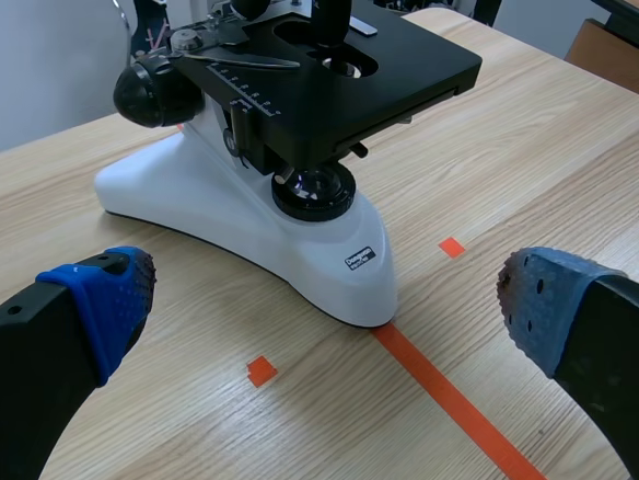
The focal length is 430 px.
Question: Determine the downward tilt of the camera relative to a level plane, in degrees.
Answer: 48 deg

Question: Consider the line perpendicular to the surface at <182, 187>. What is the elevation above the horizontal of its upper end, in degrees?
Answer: 68 deg

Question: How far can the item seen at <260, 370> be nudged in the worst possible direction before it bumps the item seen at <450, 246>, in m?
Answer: 0.198 meters

